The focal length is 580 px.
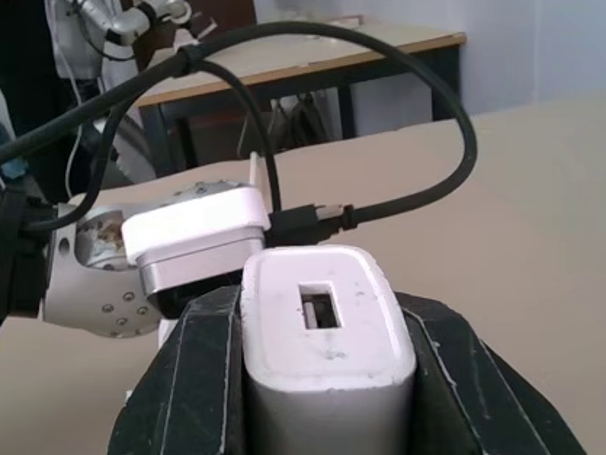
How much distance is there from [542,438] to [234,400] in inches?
1.32

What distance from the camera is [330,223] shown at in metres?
0.202

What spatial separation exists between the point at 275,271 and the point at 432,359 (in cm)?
2.8

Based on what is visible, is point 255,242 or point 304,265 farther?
point 255,242

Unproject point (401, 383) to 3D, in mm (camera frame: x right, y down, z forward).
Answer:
(12, 19, 70)

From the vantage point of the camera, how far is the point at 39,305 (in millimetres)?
260

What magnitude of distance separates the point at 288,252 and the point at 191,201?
0.097 metres

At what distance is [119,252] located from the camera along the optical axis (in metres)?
0.263

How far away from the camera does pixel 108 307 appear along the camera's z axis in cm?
26.9

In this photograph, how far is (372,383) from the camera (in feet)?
0.226

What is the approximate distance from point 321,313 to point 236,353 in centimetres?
1.6

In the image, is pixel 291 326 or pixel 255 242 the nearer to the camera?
pixel 291 326

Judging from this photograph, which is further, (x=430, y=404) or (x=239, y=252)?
(x=239, y=252)

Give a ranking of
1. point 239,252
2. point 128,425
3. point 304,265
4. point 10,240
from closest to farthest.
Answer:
point 128,425, point 304,265, point 239,252, point 10,240

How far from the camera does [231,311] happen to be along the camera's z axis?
0.265 feet

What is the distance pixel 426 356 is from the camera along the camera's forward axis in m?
0.073

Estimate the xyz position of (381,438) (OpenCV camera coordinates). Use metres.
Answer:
(0.010, 0.027, 0.072)

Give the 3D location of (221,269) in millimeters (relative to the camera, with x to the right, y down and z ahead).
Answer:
(-26, 14, 185)

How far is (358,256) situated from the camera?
0.302ft

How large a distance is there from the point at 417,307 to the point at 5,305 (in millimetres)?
224

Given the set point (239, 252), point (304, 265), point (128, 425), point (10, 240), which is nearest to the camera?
point (128, 425)

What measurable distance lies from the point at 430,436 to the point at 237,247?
0.402ft

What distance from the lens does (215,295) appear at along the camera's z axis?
0.281ft
